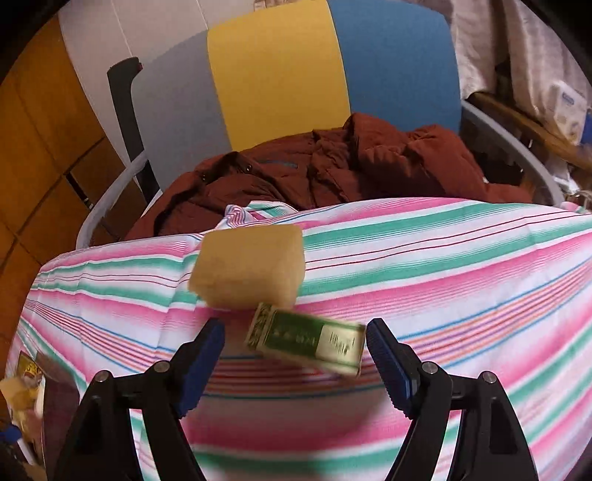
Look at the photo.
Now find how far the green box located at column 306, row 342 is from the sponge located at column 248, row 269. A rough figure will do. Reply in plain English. They're about 6cm apart.
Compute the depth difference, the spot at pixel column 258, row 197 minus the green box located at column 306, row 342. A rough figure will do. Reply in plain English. Looks like 30cm.
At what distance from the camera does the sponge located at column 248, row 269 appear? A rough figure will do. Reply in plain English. It's 14cm away.
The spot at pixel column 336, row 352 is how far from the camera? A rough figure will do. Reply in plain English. Looks like 12cm.
